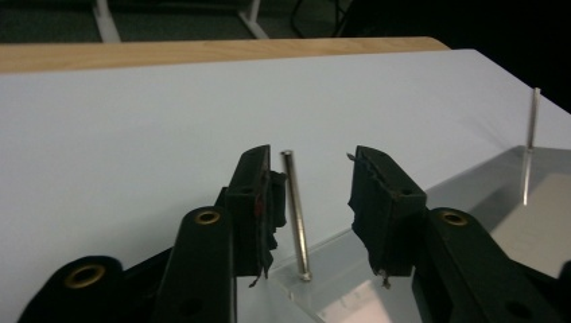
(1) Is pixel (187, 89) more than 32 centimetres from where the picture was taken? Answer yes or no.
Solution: No.
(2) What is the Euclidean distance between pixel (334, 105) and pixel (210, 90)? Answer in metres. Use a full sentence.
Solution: Pixel (334, 105) and pixel (210, 90) are 0.115 metres apart.
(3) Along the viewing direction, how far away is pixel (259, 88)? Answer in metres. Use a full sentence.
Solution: The depth of pixel (259, 88) is 0.266 metres.
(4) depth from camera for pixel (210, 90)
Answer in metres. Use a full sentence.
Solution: Pixel (210, 90) is at a depth of 0.245 metres.
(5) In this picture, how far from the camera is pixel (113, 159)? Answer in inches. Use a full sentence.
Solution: From the viewpoint of this photo, pixel (113, 159) is 6.9 inches away.
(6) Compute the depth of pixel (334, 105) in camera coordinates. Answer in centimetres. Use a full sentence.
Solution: Seen from the camera, pixel (334, 105) lies at a depth of 28.0 centimetres.
